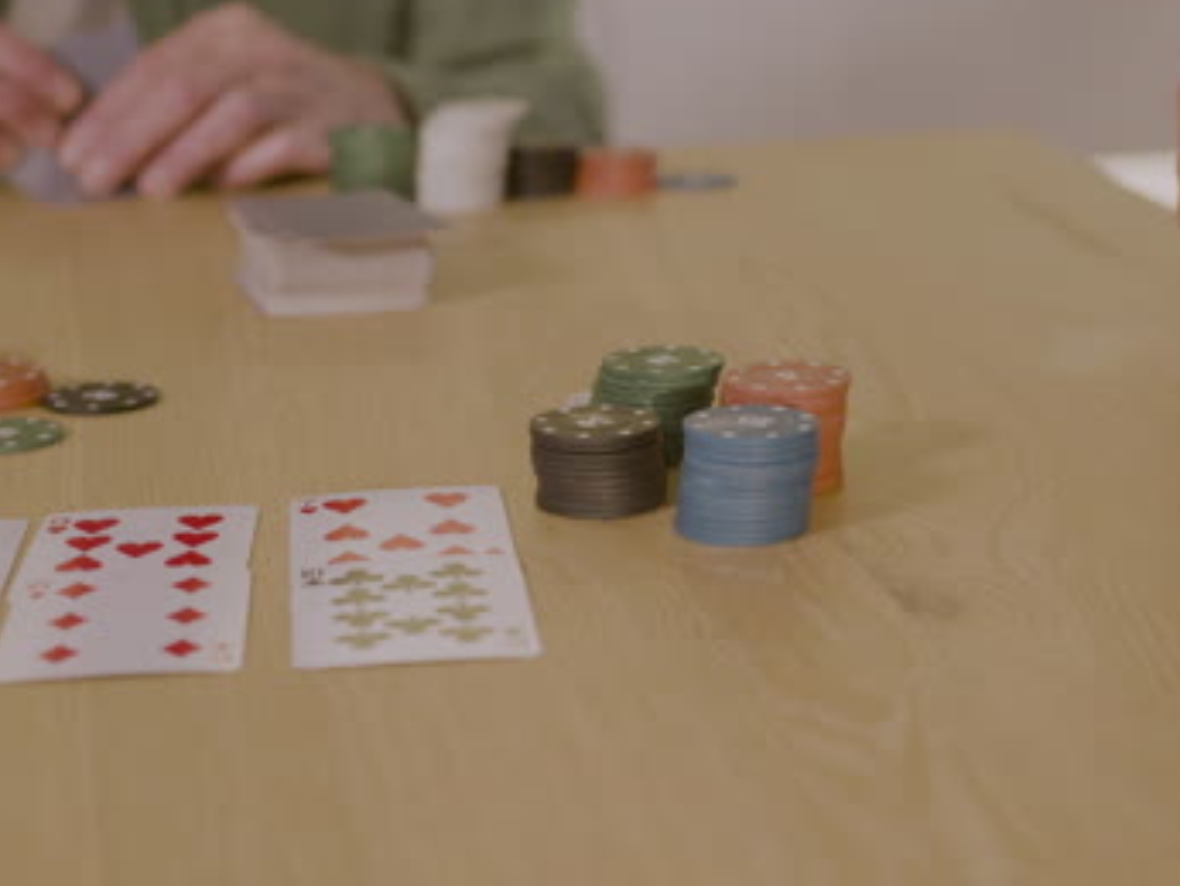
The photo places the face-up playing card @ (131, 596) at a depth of 0.854 m.
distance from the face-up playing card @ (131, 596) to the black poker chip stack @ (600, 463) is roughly 0.141 m
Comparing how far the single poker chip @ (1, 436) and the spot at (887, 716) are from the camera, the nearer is the spot at (887, 716).
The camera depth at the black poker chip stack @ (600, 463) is 0.908 m.
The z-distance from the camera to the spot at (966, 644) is 0.822 m.
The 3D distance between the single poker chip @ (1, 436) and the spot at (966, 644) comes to 0.346 m.
